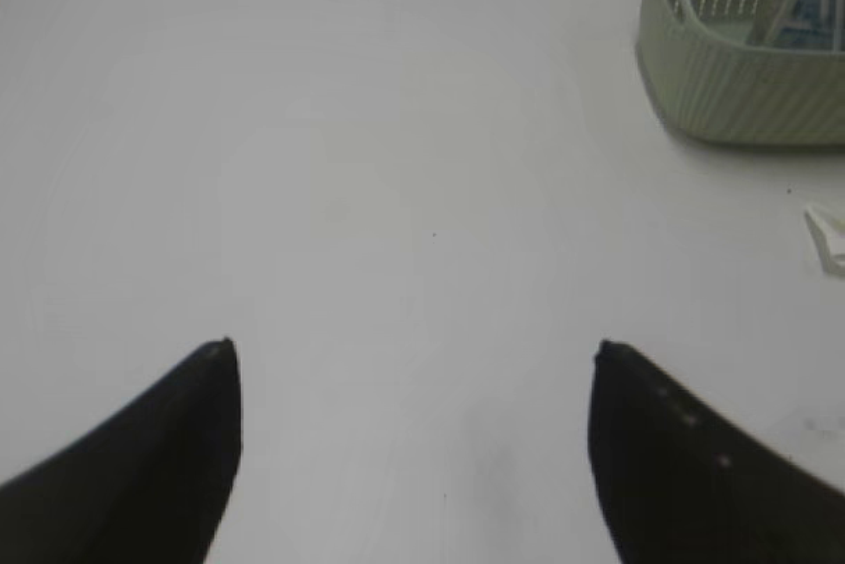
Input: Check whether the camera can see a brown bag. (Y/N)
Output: N
